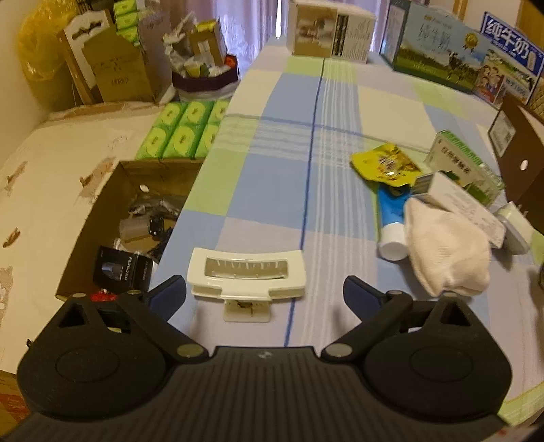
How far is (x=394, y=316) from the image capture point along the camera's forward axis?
0.08m

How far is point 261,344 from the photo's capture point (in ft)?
0.57

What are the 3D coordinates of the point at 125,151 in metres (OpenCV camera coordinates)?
(-0.452, -0.211, 0.712)

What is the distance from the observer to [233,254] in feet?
0.61

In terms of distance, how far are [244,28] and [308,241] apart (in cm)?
153.4

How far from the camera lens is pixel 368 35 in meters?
0.43

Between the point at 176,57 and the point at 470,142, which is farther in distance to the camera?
the point at 176,57

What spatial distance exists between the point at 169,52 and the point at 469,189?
1.05m

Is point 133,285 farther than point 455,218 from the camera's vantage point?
Yes

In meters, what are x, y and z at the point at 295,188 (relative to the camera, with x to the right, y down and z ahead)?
(0.031, -0.030, 0.265)

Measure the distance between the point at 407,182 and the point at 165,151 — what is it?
52.1 centimetres

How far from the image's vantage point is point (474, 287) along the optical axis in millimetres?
158

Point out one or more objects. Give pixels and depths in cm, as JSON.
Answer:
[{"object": "white plastic clip", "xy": [247, 277], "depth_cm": 18.0}, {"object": "blue tube", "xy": [391, 218], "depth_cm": 21.5}]

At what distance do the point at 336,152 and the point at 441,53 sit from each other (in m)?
0.48

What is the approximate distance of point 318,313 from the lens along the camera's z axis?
0.617 ft

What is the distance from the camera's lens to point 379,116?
359 mm

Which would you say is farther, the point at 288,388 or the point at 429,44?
the point at 429,44

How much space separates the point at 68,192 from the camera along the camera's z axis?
2.030 feet
